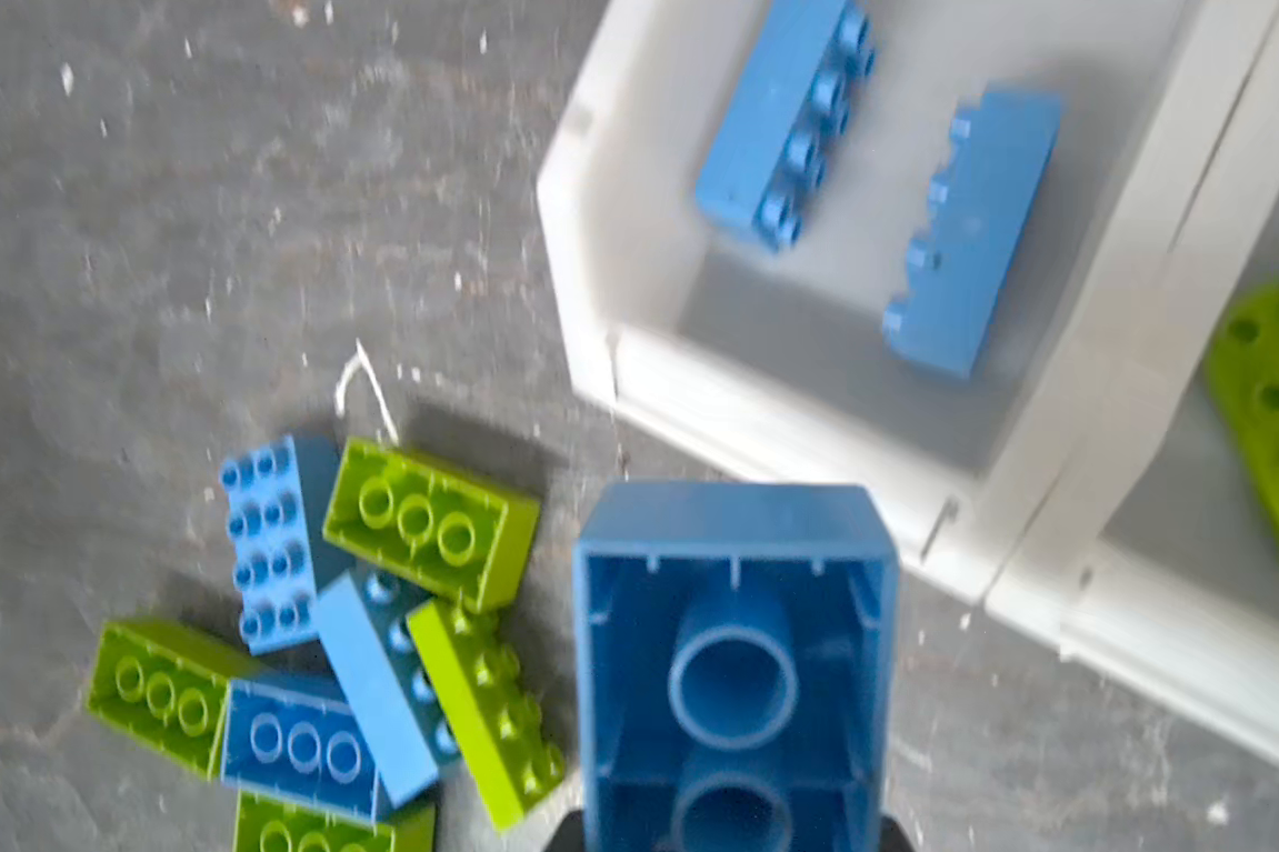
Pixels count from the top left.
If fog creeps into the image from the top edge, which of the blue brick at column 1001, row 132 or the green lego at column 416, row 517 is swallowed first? the blue brick
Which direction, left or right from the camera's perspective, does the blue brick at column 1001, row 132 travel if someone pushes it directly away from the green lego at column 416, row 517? right
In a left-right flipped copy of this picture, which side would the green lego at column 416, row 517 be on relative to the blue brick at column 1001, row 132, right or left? right
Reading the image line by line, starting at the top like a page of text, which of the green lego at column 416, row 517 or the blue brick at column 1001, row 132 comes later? the green lego
